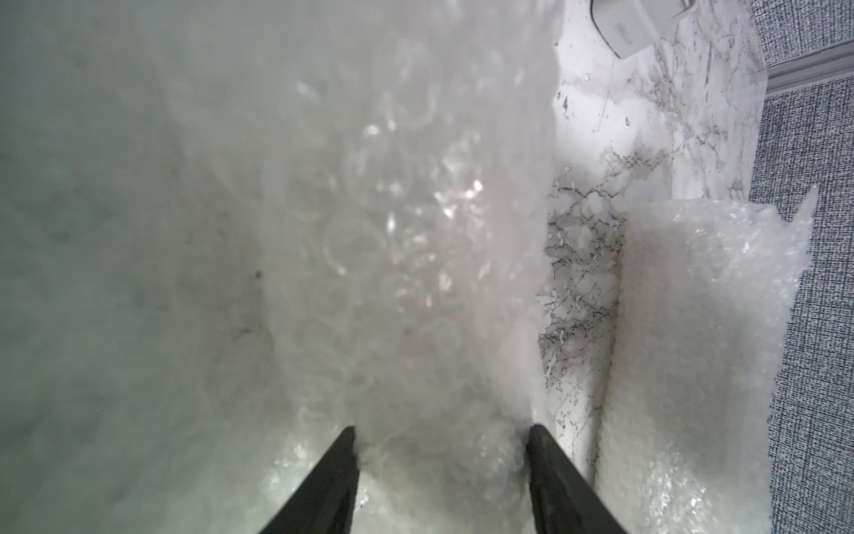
The bubble wrap seen at column 716, row 260 sits on which side of the fingers, left or right?
=> Right.
What's the along-axis gap between the gripper tips and the bubble wrap seen at column 716, row 260?
=> 0.108 m.
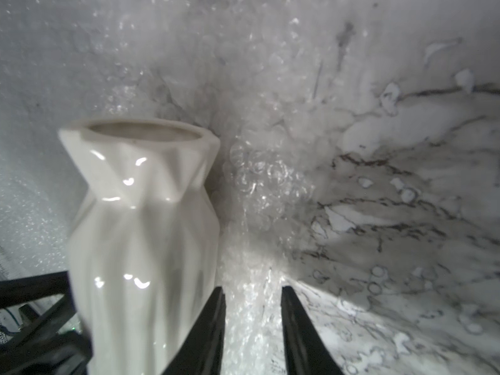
The vase sits on which side of the fingers, left or right?
=> Left.
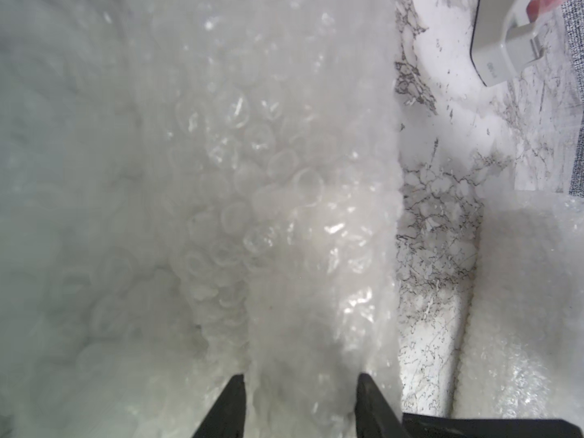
The bubble wrap seen at column 549, row 240 sits on which side of the fingers, left or right?
=> Right.
